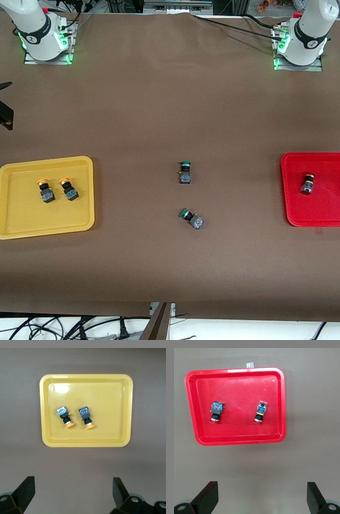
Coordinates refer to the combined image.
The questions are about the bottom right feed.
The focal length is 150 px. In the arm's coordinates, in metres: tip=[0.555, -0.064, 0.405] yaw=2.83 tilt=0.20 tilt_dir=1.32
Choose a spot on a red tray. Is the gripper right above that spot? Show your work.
Red tray: pixel (236, 442)
Spot straight below the gripper: (268, 412)
Offset right in the image ≈ -0.121 m
Offset up in the image ≈ -0.103 m
Image right, in the arm's axes = (cos(yaw), sin(yaw)) = (cos(2.83), sin(2.83)) = (-0.952, 0.307)
Image up, in the arm's axes = (-sin(yaw), cos(yaw)) = (-0.307, -0.952)
Move = offset right × image right + offset up × image up = -0.121 × (-0.952, 0.307) + (-0.103) × (-0.307, -0.952) = (0.147, 0.061) m
Target = tip + move = (0.555, -0.064) + (0.147, 0.061) = (0.702, -0.003) m
Distance to move = √(0.147² + 0.061²) = 0.159 m
Lined up (within 0.02 m)? 0.159 ≥ 0.02, so no
